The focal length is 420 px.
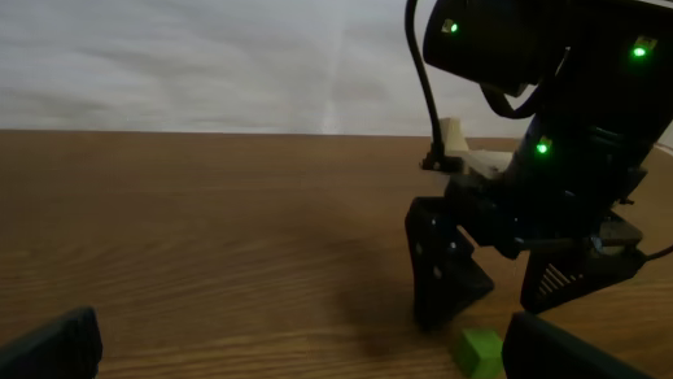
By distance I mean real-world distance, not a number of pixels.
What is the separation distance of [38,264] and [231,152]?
0.950 feet

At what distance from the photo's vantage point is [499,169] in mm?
301

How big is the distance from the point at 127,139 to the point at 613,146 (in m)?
0.54

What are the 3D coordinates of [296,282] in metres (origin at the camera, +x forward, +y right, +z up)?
(0.378, -0.037, -0.083)

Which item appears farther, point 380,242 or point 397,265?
point 380,242

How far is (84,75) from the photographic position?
0.52m

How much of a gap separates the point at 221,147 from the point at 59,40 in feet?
0.79

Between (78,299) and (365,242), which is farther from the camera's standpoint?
(365,242)

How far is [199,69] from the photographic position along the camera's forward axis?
0.57m

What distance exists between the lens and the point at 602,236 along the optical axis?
0.25 m

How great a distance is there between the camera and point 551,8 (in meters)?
0.22

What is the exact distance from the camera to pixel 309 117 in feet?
2.21

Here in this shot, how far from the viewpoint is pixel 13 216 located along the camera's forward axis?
1.237 feet

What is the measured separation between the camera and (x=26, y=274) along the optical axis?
1.052ft

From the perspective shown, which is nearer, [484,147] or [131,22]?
[131,22]

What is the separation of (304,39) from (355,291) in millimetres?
383

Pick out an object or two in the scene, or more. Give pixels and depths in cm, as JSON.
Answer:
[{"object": "green cube", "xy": [480, 352], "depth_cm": 32.4}]

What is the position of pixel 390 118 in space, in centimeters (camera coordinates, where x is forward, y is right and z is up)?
(72.7, 9.1, 12.1)
